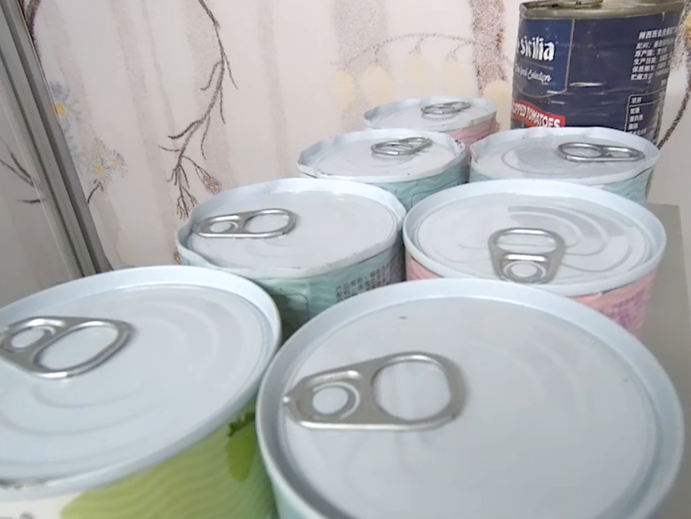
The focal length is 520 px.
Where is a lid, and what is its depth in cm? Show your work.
Location: (569, 239)
Edges: (409, 213), (662, 254)
Size in the image = sqrt((662 - 409)^2 + (254 - 213)^2) = 256 px
Physical size: about 7.4 cm
Distance = focal length * physical size / size in the image = 520 * 7.4 / 256 = 15.0 cm
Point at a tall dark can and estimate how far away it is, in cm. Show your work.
Location: (595, 45)
Edges: (516, 55), (668, 69)
Size in the image = sqrt((668 - 516)^2 + (69 - 55)^2) = 153 px
Physical size: about 6.8 cm
Distance = focal length * physical size / size in the image = 520 * 6.8 / 153 = 23.1 cm
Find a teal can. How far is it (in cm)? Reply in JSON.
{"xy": [306, 235], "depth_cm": 16.3}
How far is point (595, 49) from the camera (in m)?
0.225
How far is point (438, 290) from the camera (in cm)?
12.7
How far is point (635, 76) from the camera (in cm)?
22.9
